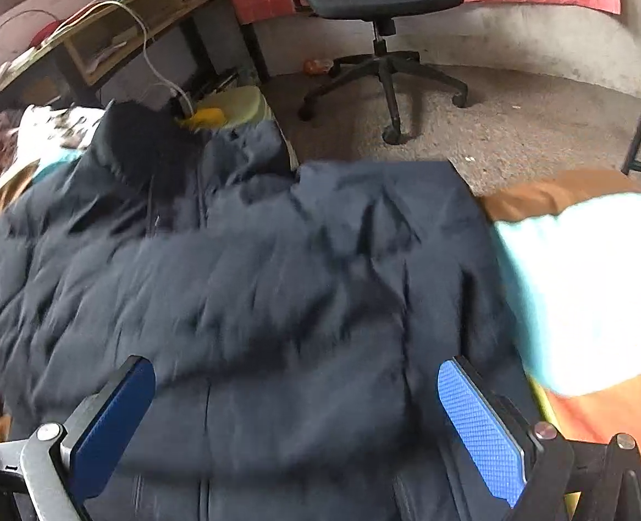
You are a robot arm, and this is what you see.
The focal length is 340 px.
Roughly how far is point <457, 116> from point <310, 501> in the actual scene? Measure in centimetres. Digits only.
130.1
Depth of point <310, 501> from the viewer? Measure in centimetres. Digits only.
16.6
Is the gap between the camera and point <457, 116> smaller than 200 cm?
Yes
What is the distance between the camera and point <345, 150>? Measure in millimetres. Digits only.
1110
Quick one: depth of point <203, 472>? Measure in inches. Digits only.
6.4
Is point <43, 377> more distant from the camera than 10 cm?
Yes
